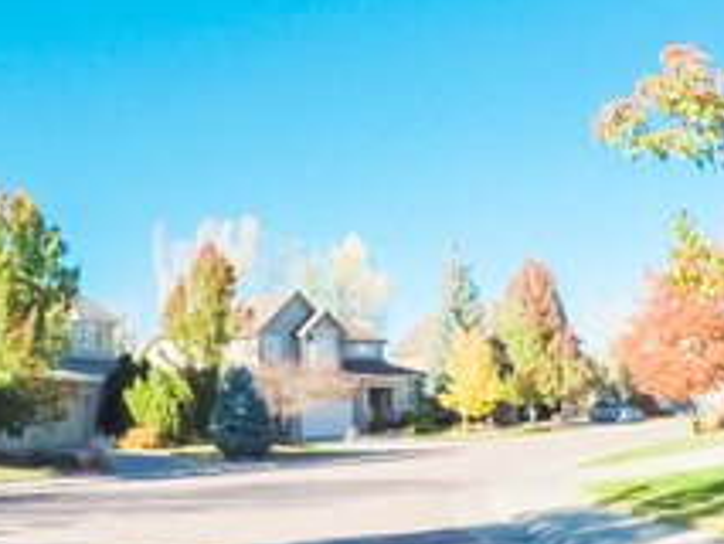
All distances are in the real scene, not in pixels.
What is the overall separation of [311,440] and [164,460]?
2118 centimetres

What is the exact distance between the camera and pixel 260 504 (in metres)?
21.5

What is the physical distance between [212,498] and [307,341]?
44611 mm

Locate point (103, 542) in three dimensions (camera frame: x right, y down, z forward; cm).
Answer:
(-314, 327, 1408)

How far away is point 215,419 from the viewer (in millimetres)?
42399

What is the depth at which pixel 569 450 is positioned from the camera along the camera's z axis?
142 ft

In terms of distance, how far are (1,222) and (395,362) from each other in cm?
4185

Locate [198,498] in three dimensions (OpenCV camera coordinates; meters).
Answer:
(-3.31, 4.52, 23.58)

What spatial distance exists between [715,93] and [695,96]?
0.25m

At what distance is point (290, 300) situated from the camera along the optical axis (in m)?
68.3

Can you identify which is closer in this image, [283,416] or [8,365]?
[8,365]

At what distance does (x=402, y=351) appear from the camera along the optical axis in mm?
81113

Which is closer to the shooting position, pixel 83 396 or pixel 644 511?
pixel 644 511

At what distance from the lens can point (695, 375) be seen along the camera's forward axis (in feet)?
136

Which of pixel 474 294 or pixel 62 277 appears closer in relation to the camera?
pixel 62 277

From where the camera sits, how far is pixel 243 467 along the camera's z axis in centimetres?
3826

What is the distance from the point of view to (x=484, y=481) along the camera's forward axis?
29.7 m

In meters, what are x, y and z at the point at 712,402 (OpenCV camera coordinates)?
(13.89, 5.28, 51.24)

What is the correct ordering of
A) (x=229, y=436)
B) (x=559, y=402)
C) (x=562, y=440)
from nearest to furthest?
(x=229, y=436) < (x=562, y=440) < (x=559, y=402)

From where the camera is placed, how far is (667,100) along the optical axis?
14.8m

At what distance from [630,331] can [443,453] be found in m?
8.21

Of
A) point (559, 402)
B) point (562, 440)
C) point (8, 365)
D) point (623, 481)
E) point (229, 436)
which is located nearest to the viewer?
point (623, 481)

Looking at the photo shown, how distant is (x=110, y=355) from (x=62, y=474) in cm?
2881
